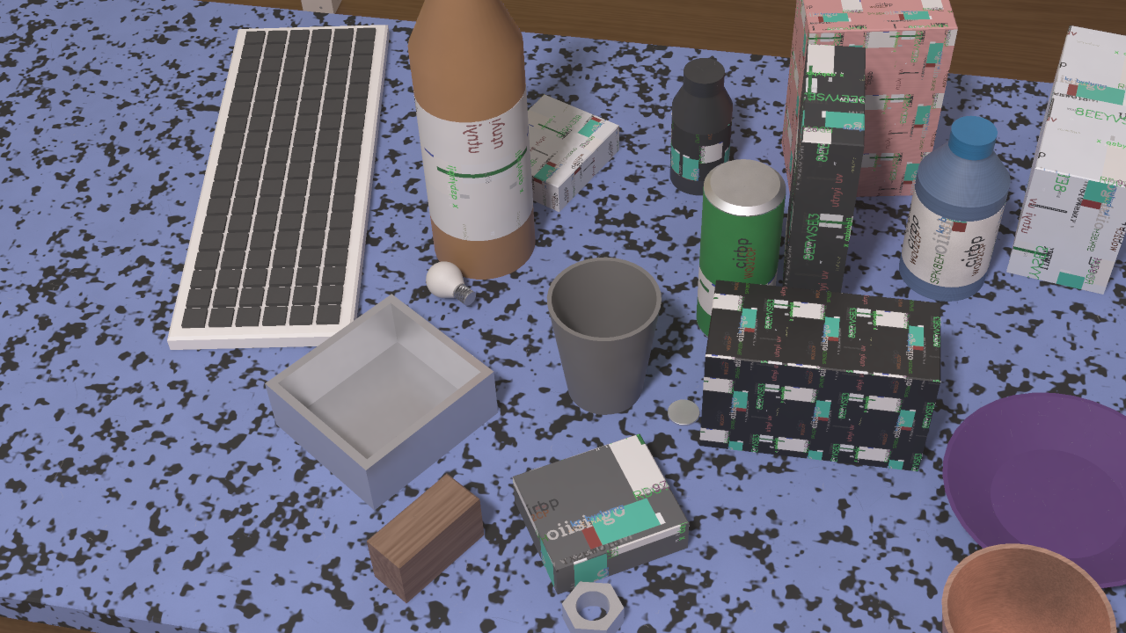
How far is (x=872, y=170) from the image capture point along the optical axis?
3.651ft

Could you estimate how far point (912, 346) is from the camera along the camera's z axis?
0.91 meters

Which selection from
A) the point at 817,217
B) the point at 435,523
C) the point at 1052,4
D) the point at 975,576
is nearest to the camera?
the point at 975,576

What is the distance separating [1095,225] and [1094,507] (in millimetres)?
204

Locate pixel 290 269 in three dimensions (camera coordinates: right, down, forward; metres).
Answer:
(-0.198, -0.034, 1.075)

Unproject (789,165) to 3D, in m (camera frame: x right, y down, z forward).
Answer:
(0.174, -0.116, 1.134)

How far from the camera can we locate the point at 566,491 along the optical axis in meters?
0.92

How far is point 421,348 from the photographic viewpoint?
3.343 feet

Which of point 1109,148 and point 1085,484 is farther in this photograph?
point 1109,148

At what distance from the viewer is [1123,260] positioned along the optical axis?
3.544 feet

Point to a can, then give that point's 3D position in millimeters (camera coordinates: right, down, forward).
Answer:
(739, 229), at (113, -56, 946)

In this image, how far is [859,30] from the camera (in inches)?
40.04

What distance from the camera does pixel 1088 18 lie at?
2.48 m

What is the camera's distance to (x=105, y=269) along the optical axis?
1105mm

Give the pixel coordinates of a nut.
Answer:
(593, 598)

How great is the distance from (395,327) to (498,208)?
110mm

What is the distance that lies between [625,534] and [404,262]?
1.010 ft

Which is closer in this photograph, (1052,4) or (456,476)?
(456,476)

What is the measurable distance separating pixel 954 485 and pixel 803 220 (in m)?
0.20
